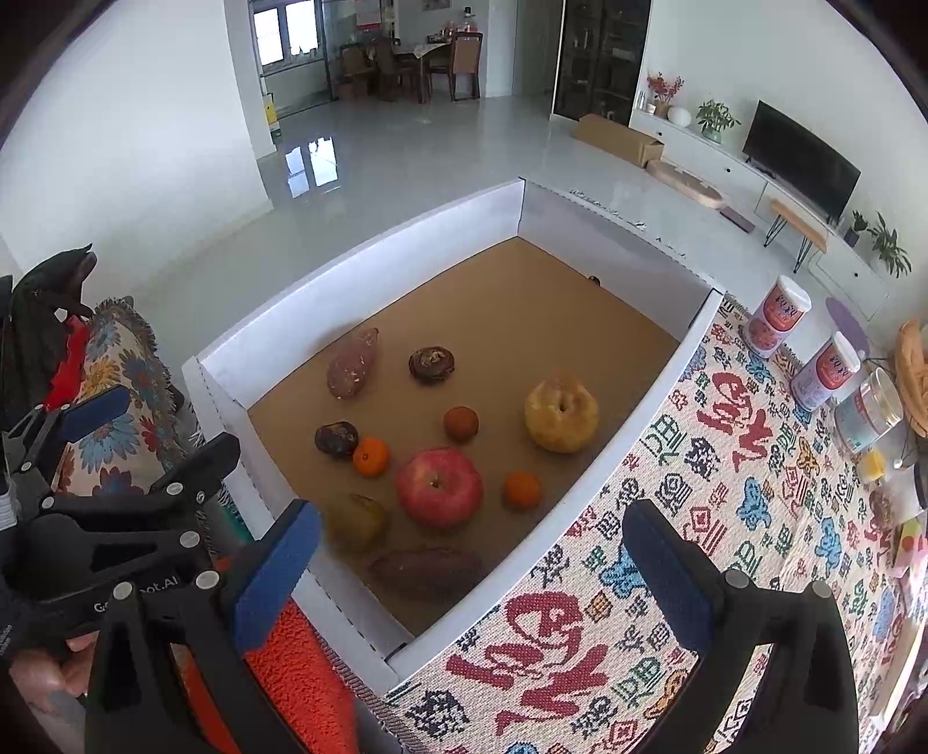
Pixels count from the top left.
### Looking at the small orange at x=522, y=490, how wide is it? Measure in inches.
1.3 in.

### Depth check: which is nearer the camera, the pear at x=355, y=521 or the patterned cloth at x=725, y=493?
The pear.

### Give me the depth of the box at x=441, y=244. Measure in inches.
15.9 in.

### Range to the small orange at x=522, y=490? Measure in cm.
28.2 cm.

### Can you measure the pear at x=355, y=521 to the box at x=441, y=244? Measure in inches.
12.8 in.

